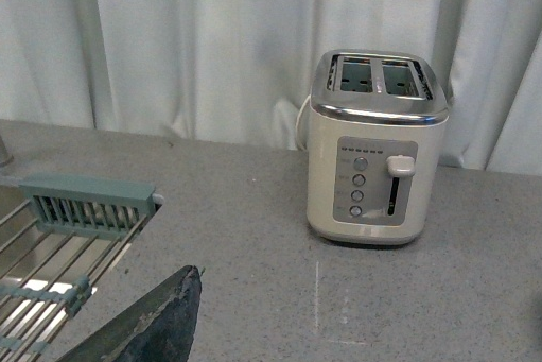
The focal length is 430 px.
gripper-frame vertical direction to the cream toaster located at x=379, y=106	down
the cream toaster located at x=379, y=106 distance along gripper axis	35.1 centimetres
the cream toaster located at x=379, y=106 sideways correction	3.9 centimetres to the right
